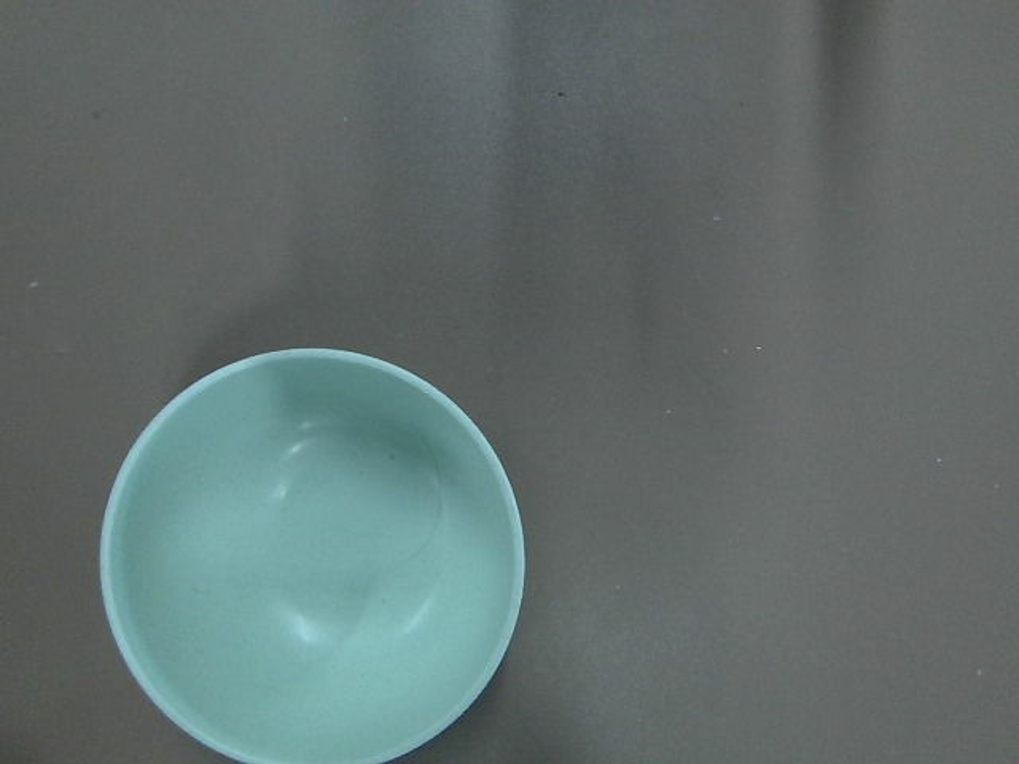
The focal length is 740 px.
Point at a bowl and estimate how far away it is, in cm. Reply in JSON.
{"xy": [312, 545], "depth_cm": 28.4}
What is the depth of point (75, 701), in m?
0.29
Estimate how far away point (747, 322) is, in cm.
28.8
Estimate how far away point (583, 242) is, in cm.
28.9
